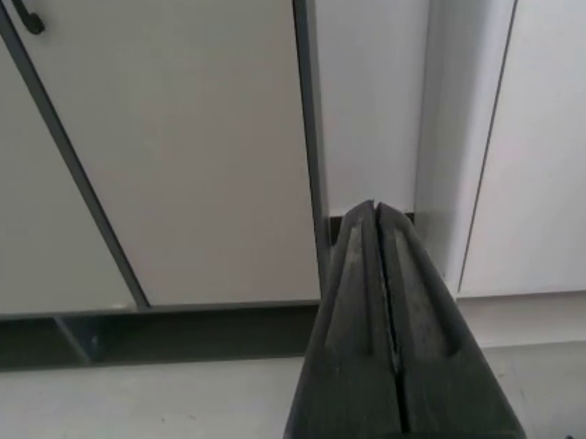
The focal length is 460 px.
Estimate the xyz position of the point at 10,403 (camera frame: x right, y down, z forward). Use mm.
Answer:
(-427, 281, 723)

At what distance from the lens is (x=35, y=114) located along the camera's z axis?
45.3cm

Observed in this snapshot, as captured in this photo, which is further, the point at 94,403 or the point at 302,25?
the point at 94,403

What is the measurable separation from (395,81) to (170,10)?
16.08 inches

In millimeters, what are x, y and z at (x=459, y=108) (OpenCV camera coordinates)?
(184, -123, 490)

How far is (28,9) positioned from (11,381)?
23.58 inches

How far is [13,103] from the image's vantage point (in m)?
0.447

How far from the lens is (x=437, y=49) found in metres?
0.581

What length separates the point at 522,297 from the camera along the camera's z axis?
0.718 metres

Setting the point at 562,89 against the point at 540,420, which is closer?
the point at 562,89

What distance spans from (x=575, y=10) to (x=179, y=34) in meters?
0.337

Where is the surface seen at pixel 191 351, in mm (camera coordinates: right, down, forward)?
(-158, 210, 730)

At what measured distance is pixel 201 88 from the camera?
0.431 metres

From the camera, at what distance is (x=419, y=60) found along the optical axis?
2.228 ft

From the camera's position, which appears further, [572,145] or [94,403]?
[94,403]

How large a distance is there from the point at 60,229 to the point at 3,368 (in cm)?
36.7

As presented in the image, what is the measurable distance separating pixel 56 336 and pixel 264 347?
349 mm

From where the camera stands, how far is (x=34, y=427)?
69.2 cm

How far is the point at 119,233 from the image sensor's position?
0.550 metres

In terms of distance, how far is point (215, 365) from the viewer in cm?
72.8

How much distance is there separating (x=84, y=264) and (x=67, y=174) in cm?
13.4
